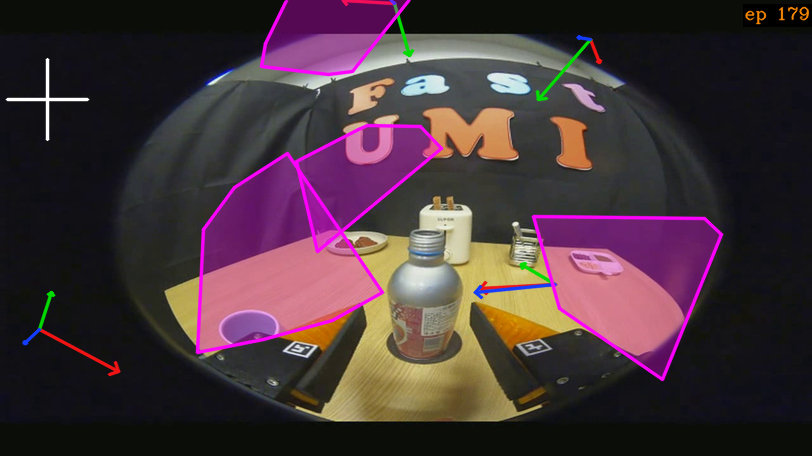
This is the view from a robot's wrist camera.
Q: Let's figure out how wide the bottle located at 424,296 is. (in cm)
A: 7.0
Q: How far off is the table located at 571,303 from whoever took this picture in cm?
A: 28.4
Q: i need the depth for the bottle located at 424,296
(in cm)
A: 16.9
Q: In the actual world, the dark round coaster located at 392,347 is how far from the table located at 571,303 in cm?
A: 35.0
